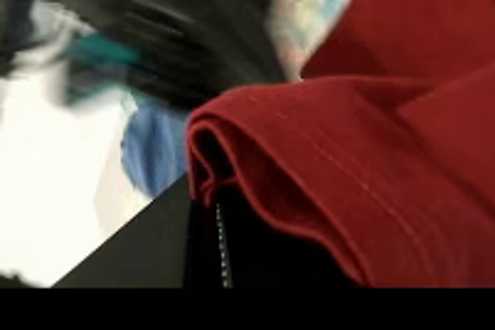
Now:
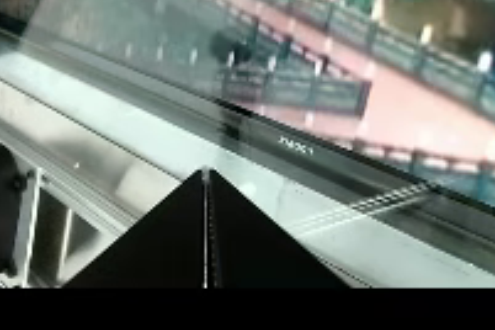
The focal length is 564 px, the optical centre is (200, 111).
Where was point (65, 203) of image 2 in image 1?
out of view
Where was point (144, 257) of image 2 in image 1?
on the gripper
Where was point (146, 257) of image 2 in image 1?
on the gripper
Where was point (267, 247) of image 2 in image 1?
on the gripper
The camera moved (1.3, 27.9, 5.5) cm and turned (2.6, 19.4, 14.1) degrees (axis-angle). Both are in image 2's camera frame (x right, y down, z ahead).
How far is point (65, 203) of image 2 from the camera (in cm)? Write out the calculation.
Match in image 1: out of view, so can't triangulate
Depth ≈ 58.2 cm
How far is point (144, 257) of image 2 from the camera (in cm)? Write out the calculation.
Match in image 1: it moves with the camera, so can't triangulate
Depth ≈ 13.3 cm
